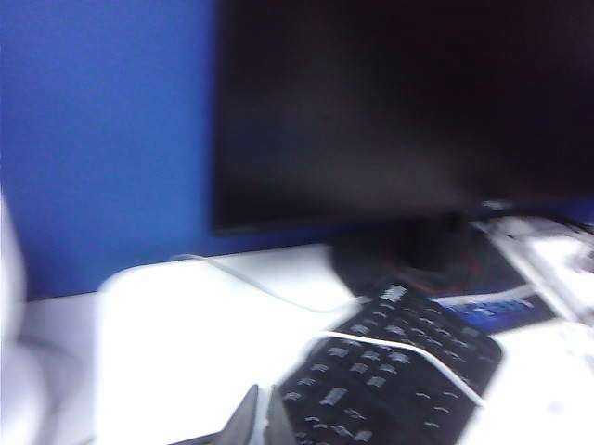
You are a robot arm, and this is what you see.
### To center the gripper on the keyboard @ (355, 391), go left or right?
Easy: right.

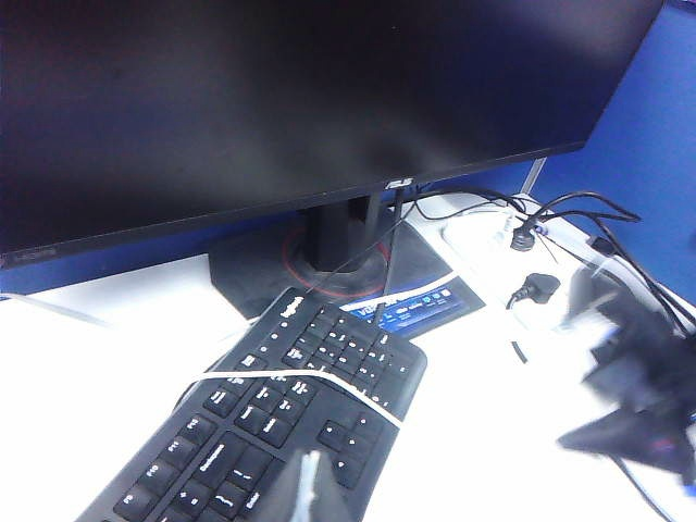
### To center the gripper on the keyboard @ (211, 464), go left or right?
Easy: left.

